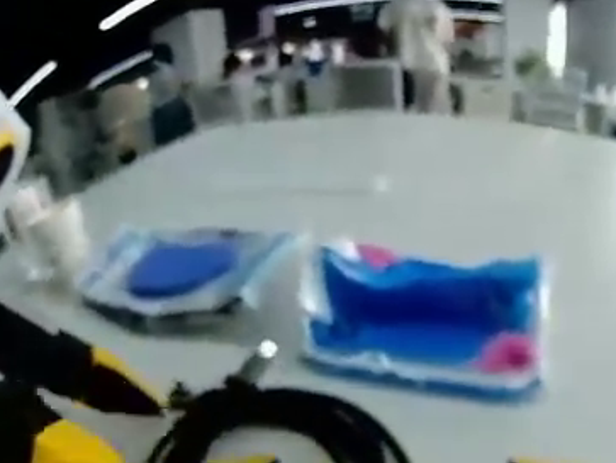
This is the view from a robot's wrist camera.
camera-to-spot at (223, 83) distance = 2727 millimetres
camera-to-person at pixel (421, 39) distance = 2155 millimetres
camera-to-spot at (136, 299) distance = 260 millimetres
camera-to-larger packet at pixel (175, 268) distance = 282 millimetres
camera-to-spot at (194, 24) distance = 4564 millimetres
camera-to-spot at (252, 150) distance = 704 millimetres
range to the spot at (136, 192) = 609 millimetres
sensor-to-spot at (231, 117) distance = 2805 millimetres
